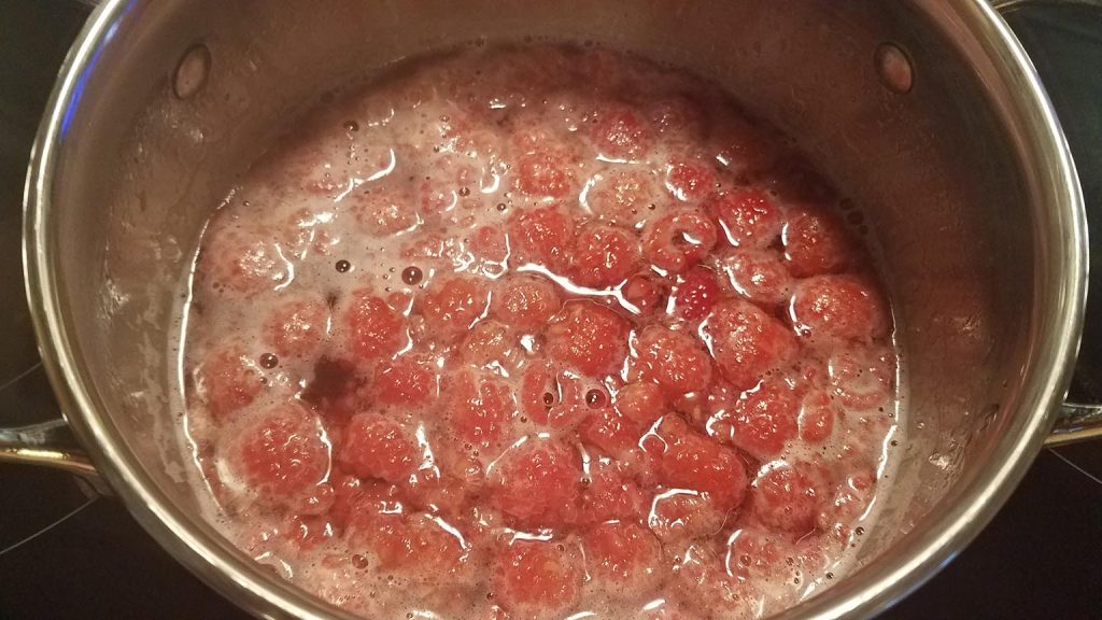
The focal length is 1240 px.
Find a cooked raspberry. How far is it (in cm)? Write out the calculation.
Position in the image: (403, 538)
Opposite edges: (351, 520), (462, 561)
Span in the image = sqrt((462 - 351)^2 + (561 - 520)^2) = 118 px
True span: about 2.6 cm
Distance from the camera = focal length * true span / span in the image = 1240 * 2.6 / 118 = 27.3 cm
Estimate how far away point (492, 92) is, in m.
0.335
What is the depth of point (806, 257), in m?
0.311
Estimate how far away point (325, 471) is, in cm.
28.2
